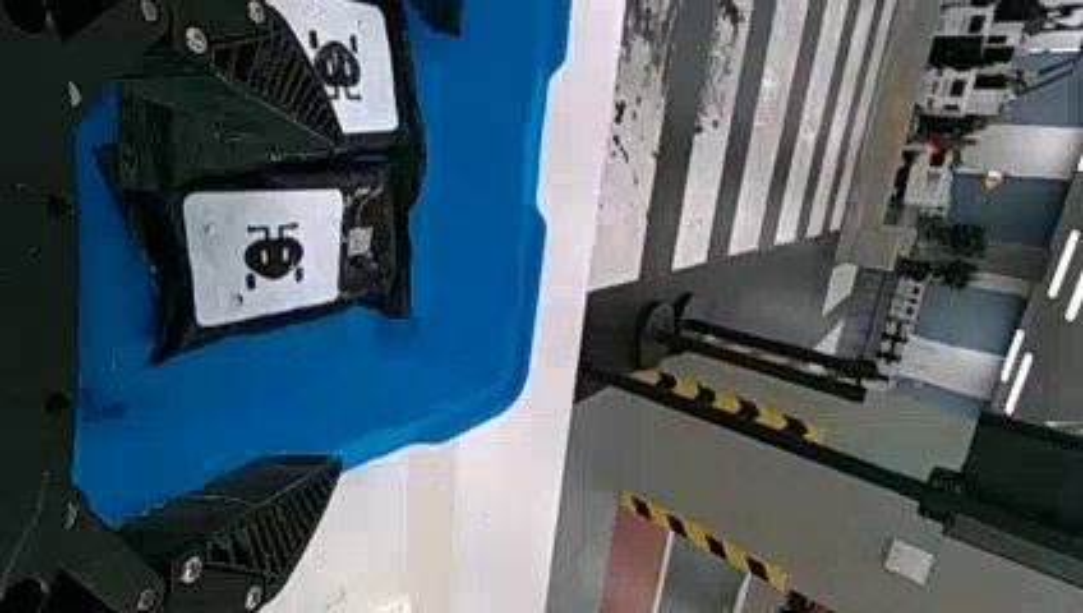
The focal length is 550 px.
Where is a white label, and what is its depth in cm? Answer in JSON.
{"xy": [264, 236], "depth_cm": 23.1}
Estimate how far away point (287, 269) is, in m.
0.24
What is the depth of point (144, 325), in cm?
23.1
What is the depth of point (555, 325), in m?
0.49
